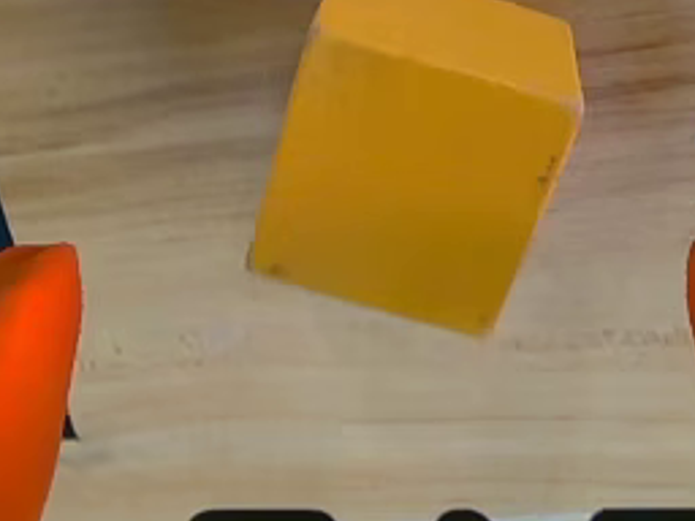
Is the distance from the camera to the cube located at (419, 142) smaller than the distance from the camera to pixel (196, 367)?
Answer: Yes
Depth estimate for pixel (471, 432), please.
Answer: In camera coordinates, pixel (471, 432) has a depth of 8.7 inches.
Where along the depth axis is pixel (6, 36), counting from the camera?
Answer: Seen from the camera, pixel (6, 36) lies at a depth of 7.3 inches.
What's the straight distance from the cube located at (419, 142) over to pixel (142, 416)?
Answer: Measured in 3D, the distance from the cube located at (419, 142) to pixel (142, 416) is 4.3 inches.
